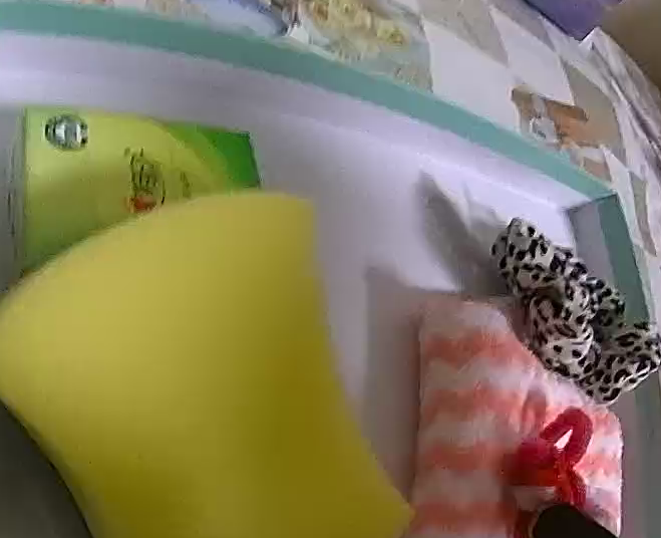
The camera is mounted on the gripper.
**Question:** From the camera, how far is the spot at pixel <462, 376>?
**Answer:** 0.183 m

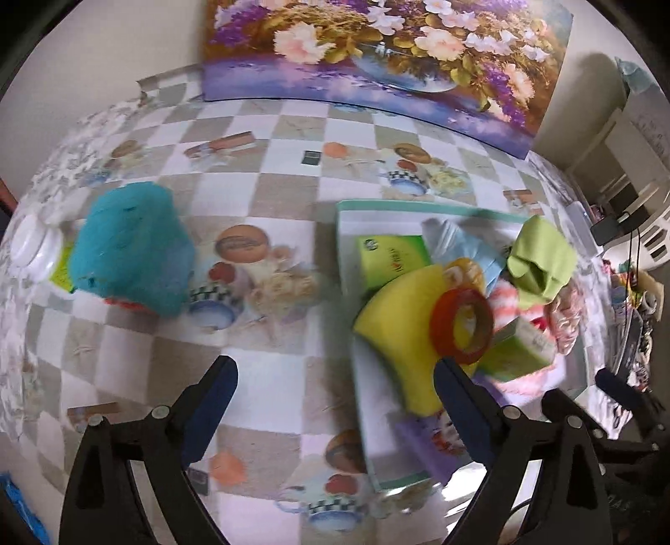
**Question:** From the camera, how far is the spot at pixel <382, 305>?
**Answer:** 0.157 m

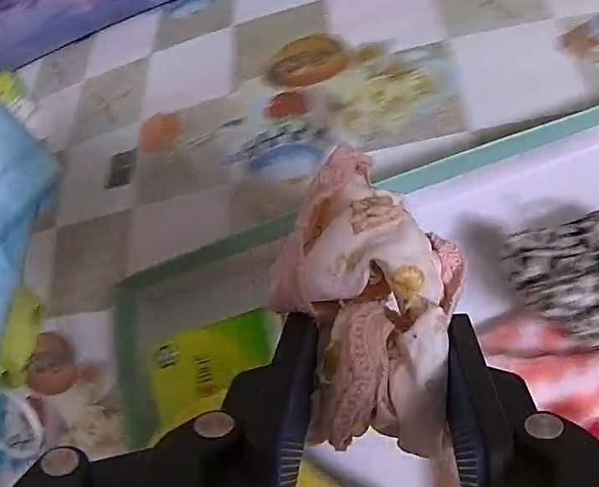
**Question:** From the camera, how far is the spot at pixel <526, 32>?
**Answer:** 0.250 m

